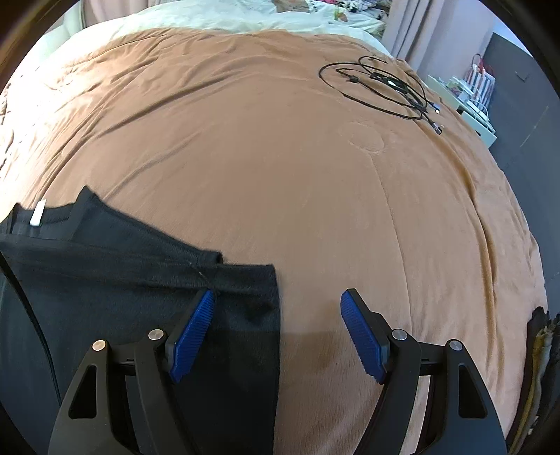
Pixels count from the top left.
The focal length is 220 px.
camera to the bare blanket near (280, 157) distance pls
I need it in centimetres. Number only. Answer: 19.0
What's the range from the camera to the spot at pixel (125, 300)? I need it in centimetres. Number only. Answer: 11.5
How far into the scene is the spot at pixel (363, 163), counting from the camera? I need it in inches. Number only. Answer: 8.0
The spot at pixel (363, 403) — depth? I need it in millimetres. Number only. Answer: 105
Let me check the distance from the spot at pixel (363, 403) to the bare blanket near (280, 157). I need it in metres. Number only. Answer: 0.206
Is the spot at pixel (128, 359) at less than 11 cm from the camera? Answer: Yes.
